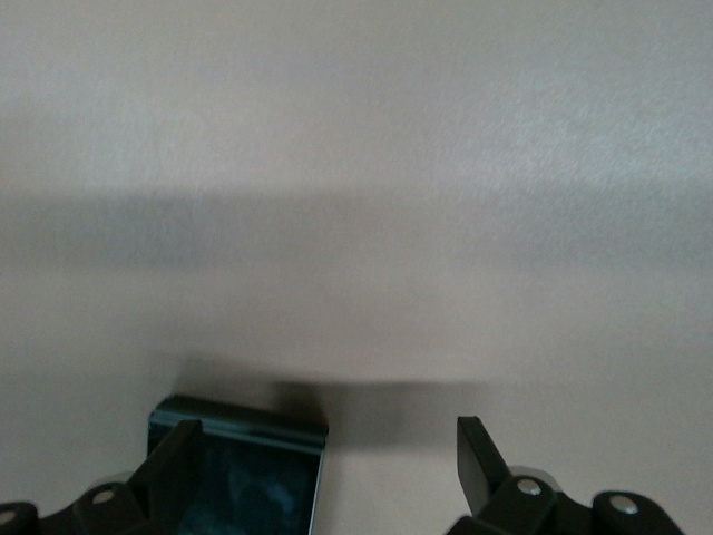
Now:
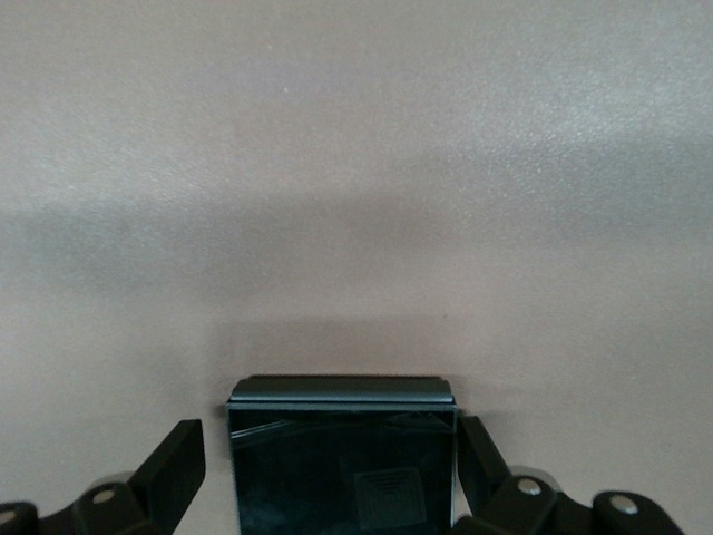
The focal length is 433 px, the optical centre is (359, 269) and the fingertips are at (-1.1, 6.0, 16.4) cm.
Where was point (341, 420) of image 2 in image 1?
[235, 444]
